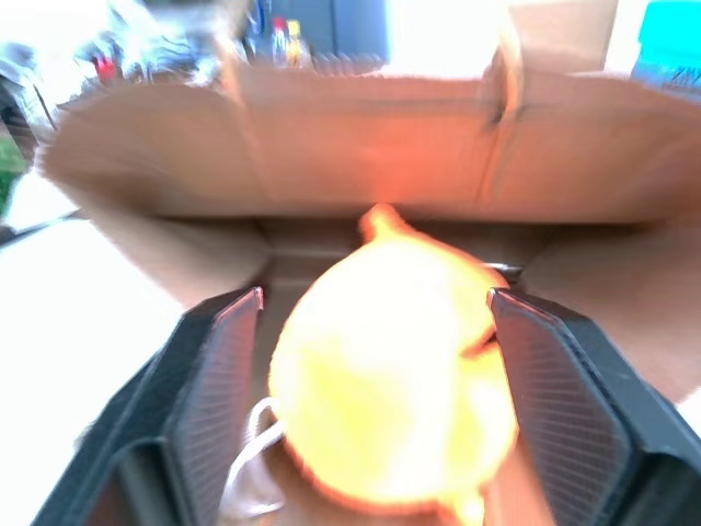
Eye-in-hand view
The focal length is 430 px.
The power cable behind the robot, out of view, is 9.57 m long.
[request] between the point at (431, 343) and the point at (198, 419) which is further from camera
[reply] The point at (431, 343).
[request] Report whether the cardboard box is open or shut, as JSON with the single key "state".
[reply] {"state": "open"}
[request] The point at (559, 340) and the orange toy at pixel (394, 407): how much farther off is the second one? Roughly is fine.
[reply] 73 mm.
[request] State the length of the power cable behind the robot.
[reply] The power cable behind the robot is 9.57 m long.
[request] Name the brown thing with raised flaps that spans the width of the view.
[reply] a cardboard box
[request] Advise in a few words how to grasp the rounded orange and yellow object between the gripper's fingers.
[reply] Close gently around its sides
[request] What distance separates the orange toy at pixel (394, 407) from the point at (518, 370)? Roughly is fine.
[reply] 64 mm.
